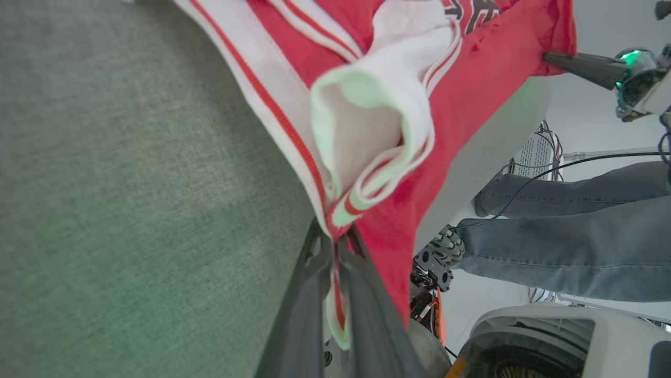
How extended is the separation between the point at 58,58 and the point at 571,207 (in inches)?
40.05

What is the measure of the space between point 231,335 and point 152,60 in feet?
0.42

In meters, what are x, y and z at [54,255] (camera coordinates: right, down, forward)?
(-0.095, 0.026, 0.085)

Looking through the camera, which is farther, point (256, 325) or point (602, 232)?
point (602, 232)

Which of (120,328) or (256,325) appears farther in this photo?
(256,325)

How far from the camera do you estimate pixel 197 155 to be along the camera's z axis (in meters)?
0.11

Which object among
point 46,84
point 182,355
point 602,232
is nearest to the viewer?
point 46,84

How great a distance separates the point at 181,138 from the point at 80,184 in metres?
0.04

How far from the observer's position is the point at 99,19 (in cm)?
8.6

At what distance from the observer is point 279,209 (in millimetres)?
130

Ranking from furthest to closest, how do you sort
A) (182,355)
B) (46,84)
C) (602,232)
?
(602,232), (182,355), (46,84)

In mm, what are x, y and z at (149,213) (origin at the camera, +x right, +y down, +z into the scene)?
(-71, 13, 99)

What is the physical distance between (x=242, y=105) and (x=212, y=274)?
0.252ft

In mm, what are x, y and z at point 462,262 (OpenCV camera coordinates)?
(341, 220, 689)

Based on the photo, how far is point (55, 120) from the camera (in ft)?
0.27

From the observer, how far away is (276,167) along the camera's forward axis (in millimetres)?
126

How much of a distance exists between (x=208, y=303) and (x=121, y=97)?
3.61 inches

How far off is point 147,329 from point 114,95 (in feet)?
0.30

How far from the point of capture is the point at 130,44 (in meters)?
0.09

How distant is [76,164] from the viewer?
0.282 feet

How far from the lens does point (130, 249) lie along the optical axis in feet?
0.32

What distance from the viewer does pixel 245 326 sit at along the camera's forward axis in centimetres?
13.1

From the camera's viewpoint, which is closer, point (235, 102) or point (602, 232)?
point (235, 102)
